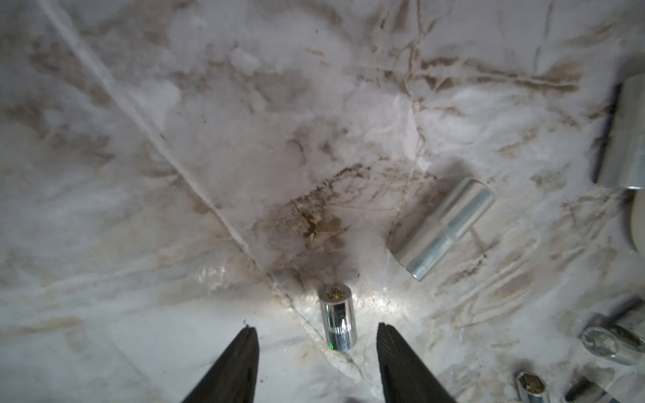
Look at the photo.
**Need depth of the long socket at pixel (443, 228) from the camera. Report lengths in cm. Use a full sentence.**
The range from the camera to the long socket at pixel (443, 228) is 10.0 cm.

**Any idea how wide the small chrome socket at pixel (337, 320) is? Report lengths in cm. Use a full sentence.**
To grasp the small chrome socket at pixel (337, 320), the gripper must open about 1.5 cm.

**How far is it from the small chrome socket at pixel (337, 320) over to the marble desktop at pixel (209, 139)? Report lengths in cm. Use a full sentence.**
The distance of the small chrome socket at pixel (337, 320) from the marble desktop is about 9.3 cm.

